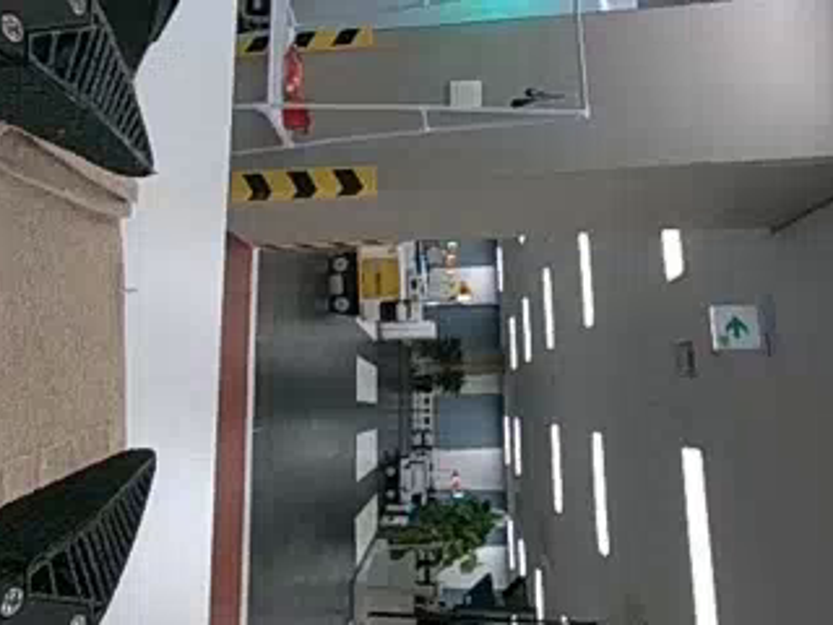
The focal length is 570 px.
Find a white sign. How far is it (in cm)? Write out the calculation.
Location: (737, 319)
Edges: (711, 328), (761, 328)
Size in pixels = 761 - 711 = 50 px
True size ≈ 24.2 cm
Depth = focal length × true size / size in pixels = 570 × 24.2 / 50 = 275.9 cm
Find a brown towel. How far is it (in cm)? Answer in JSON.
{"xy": [24, 207], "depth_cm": 33.2}
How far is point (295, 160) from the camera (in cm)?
228.5
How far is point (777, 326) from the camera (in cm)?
278.9
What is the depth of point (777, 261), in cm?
277.3
